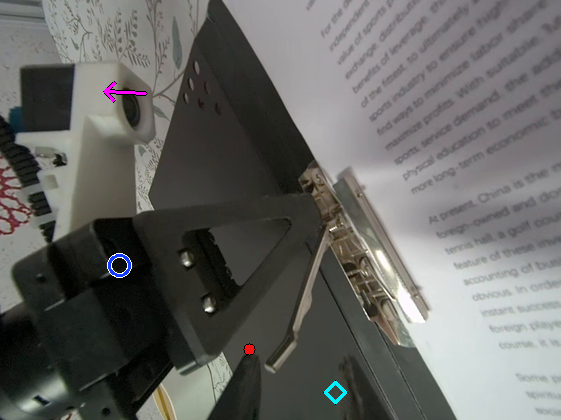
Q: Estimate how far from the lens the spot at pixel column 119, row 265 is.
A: 9.7 centimeters.
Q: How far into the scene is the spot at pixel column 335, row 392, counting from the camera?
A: 18.9 centimeters.
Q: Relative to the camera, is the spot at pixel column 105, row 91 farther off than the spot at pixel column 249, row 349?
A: No.
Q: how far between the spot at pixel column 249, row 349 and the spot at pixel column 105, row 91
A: 23.8 centimeters.
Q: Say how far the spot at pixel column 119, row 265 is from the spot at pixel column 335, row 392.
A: 16.5 centimeters.
